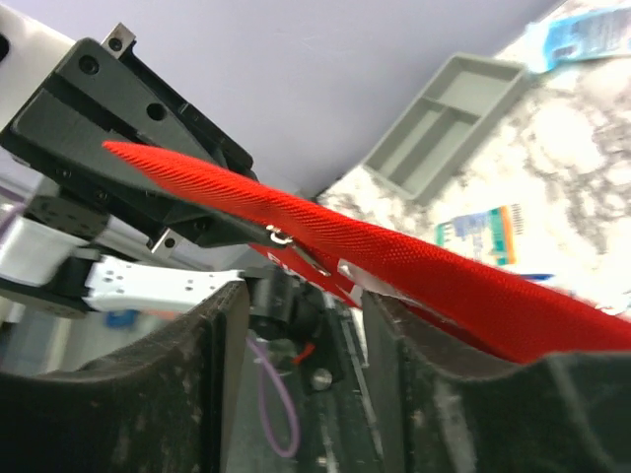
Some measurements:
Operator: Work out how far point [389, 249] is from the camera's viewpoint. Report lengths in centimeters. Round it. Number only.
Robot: 11
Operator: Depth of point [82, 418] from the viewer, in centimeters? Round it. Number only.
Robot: 5
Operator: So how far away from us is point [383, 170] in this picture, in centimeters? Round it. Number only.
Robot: 64
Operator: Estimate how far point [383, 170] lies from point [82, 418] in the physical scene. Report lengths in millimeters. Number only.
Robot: 626
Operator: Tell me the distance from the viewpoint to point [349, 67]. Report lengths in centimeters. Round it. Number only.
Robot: 61
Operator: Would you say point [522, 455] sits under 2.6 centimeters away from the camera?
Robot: no
